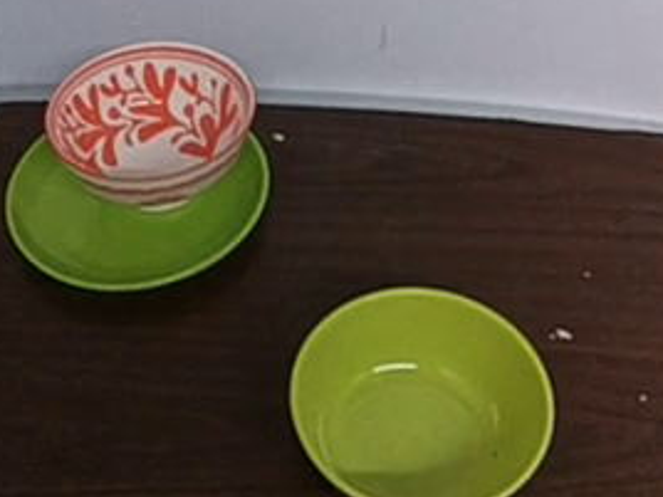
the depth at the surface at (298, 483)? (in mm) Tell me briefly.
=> From the viewpoint of this photo, the surface at (298, 483) is 373 mm away.
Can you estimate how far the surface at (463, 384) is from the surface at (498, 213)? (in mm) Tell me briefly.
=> A string stretched from the surface at (498, 213) to the surface at (463, 384) would measure 137 mm.
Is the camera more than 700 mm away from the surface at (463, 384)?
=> No
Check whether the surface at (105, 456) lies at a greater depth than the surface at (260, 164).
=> No
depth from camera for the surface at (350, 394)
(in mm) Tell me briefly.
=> Seen from the camera, the surface at (350, 394) lies at a depth of 386 mm.
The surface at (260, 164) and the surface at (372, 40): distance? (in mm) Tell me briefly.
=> The distance separating the surface at (260, 164) and the surface at (372, 40) is roughly 126 mm.
